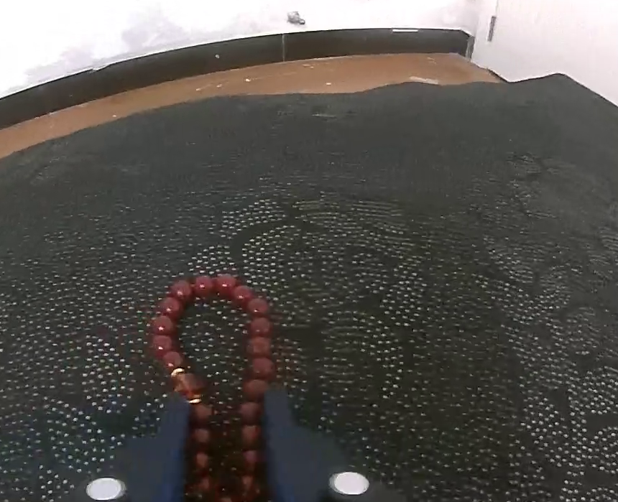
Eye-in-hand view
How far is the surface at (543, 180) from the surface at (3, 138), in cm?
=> About 136.2 cm apart.
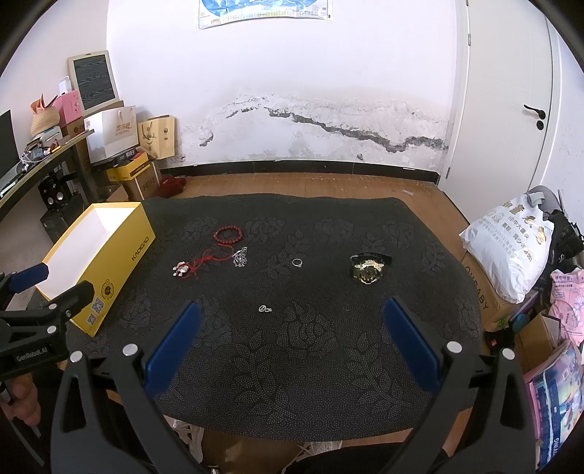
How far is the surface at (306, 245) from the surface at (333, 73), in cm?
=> About 139.0 cm apart.
